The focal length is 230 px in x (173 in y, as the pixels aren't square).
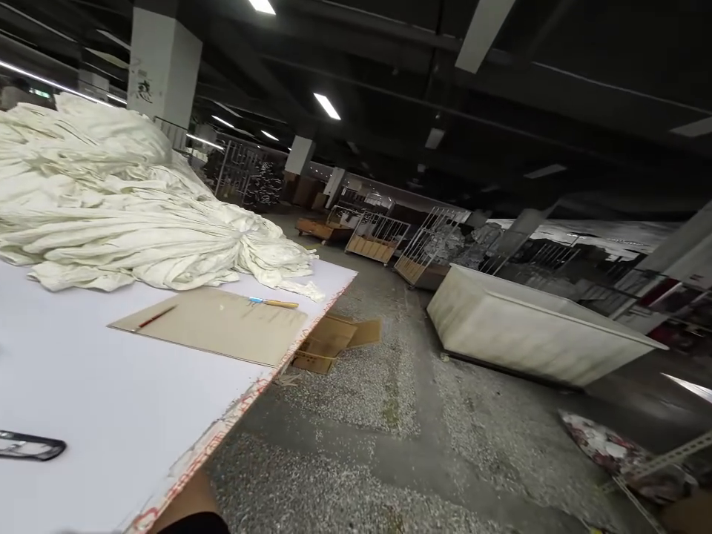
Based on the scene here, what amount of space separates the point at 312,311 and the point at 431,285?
3.236 m

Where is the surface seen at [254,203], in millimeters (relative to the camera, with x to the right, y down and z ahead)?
(-2196, -1825, 5043)

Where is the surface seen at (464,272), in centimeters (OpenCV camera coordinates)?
(90.7, 6.3, 191.9)

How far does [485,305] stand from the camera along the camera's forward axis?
1544mm

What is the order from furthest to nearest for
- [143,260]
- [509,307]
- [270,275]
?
[509,307], [270,275], [143,260]

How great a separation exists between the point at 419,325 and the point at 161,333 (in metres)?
2.287

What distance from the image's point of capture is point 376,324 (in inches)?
51.37

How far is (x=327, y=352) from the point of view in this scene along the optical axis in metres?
1.285

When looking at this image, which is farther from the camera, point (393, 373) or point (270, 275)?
point (393, 373)

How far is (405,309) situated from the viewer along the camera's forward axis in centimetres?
258.3

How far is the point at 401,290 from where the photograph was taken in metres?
3.081

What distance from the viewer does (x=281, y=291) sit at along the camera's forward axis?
717 millimetres

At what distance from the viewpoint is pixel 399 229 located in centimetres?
458.1

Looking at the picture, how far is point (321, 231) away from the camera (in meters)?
4.228

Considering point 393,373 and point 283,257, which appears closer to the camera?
point 283,257

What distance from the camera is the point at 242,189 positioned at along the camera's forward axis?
4381 millimetres

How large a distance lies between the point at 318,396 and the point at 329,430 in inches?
7.54

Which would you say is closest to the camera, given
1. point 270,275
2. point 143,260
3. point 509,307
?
point 143,260

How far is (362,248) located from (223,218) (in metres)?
3.299

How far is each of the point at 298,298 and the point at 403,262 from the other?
3334mm

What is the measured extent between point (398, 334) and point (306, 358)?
1.003 m

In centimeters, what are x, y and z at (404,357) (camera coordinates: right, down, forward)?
(36.6, 90.9, 174.2)
